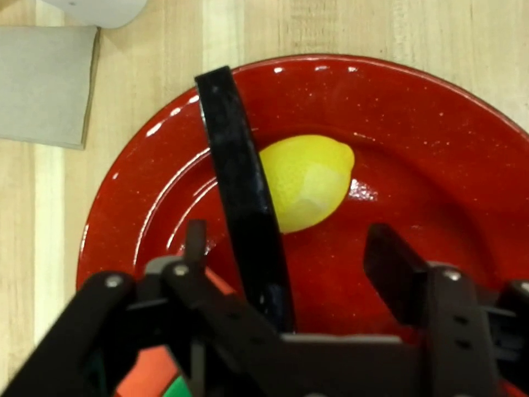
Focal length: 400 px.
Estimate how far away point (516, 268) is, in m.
0.18
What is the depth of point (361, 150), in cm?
20.6
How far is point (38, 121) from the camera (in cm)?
29.0
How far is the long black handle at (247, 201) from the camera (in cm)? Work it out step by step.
Real size ≈ 1.9 cm
Edges: (223, 207), (271, 196)
Size in the image = √((271 - 223)² + (207 - 196)²) = 49 px
Depth = focal length × real size / size in the image = 400 × 1.9 / 49 = 15.5 cm
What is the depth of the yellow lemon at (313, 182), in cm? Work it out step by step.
Real size ≈ 4.3 cm
Edges: (301, 135), (324, 219)
Size in the image = √((324 - 301)² + (219 - 135)²) = 87 px
Depth = focal length × real size / size in the image = 400 × 4.3 / 87 = 19.8 cm
